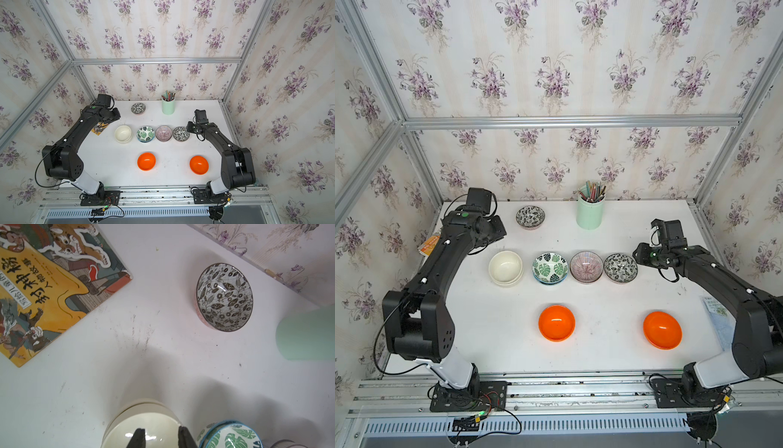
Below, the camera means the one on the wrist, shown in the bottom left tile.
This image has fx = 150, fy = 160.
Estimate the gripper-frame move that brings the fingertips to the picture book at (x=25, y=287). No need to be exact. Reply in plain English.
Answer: 0.21 m to the left, 0.07 m up and 0.18 m forward from the fingertips.
